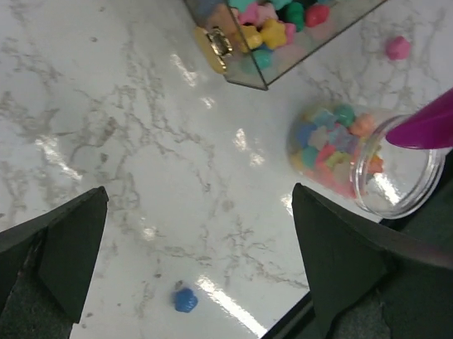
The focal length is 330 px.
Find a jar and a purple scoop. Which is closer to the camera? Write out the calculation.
Jar: pixel (339, 147), depth ≈ 27.8 cm
Purple scoop: pixel (433, 127), depth ≈ 22.6 cm
Comparison: 22.6 < 27.8
Answer: purple scoop
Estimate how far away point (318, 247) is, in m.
0.115
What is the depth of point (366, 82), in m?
0.339
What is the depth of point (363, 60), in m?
0.330
